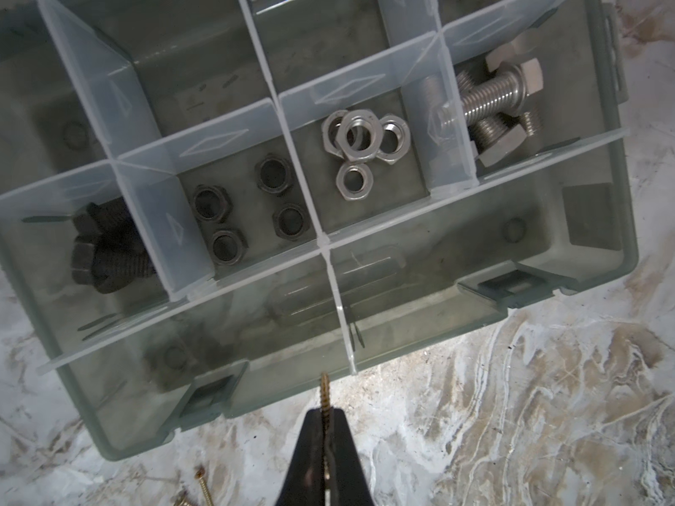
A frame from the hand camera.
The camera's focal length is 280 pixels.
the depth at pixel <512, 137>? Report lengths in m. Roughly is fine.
Depth: 0.16 metres.

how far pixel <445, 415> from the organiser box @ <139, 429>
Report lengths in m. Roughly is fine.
About 0.20 metres.

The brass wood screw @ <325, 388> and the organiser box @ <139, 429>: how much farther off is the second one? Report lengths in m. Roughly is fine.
Something like 0.06 metres.

